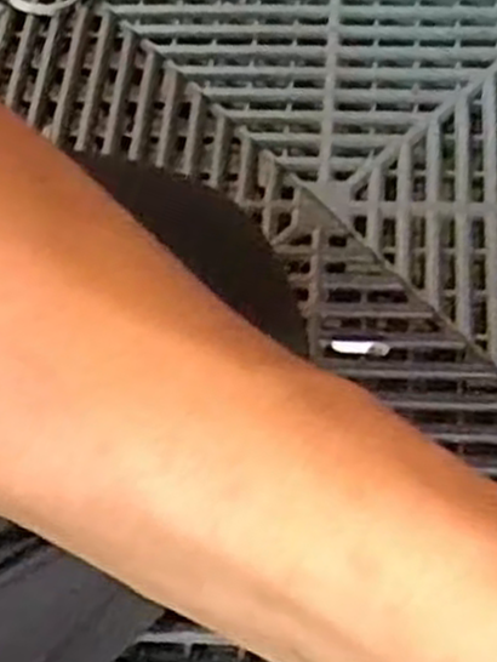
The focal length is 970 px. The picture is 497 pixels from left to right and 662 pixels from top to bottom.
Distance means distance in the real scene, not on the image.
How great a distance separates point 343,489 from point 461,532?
0.075 feet

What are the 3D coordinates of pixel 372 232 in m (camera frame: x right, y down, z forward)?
(0.055, -0.044, 0.424)

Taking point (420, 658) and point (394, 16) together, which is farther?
point (394, 16)

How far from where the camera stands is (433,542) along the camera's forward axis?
16.6 cm

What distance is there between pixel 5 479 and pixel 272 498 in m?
0.06

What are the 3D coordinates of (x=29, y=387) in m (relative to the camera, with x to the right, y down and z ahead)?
(-0.043, 0.011, 0.198)

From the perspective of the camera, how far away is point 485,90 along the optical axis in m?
0.45

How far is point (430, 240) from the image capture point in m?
0.42

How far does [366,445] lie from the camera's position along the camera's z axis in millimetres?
182

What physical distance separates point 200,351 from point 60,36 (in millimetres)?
351

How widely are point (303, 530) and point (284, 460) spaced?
0.01 meters

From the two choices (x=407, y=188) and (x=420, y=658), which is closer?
(x=420, y=658)

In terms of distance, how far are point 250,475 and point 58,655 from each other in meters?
0.17

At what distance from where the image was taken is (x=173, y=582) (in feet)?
0.66

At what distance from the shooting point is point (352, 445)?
0.596ft

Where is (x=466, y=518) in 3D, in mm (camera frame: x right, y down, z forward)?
(38, 33, 168)

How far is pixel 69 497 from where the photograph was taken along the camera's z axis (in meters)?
0.20

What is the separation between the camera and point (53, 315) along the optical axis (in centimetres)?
20.1

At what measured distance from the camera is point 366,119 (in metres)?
0.45

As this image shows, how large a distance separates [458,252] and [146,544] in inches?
10.17
